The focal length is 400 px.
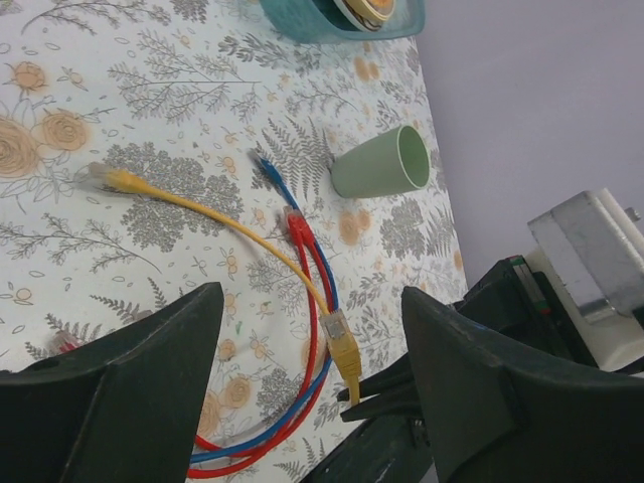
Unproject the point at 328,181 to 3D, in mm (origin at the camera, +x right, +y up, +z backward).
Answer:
(18, 80, -500)

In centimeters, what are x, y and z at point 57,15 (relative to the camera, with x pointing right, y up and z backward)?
(-18.5, 16.6, -28.2)

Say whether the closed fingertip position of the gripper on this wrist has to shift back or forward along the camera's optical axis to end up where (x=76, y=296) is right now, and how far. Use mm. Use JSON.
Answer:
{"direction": "forward", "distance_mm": 116}

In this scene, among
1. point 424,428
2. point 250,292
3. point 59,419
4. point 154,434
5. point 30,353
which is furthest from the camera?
point 424,428

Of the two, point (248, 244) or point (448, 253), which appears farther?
point (448, 253)

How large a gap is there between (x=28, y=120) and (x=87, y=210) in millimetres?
68

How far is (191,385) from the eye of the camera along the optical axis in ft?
0.38

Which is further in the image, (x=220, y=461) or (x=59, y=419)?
(x=220, y=461)

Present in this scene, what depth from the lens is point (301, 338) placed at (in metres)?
0.42

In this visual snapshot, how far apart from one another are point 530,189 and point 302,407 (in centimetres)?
61.1

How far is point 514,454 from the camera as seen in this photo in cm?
6.8

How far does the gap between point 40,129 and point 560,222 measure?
0.31 m

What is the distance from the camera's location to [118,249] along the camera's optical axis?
0.952 feet

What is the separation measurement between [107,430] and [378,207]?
1.768 feet

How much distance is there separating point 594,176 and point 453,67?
33.7 cm

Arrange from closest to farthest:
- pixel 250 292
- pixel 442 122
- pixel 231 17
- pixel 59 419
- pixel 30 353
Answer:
1. pixel 59 419
2. pixel 30 353
3. pixel 250 292
4. pixel 231 17
5. pixel 442 122

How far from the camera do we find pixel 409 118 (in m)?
0.71

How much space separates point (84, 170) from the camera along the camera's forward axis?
0.28m

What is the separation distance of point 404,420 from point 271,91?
18.34 inches

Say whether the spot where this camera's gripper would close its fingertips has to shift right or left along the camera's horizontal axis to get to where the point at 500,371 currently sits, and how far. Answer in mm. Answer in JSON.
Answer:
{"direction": "right", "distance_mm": 35}

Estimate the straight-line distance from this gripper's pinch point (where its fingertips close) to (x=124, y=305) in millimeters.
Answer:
197

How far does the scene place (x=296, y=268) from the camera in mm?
396

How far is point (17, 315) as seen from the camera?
0.24 m

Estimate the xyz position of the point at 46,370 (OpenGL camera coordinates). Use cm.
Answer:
(-4.7, -2.2, -6.8)

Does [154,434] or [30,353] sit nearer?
[154,434]

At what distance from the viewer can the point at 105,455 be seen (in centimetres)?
7.0

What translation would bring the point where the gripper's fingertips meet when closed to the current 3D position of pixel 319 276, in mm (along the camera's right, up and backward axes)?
(8, -18, -310)
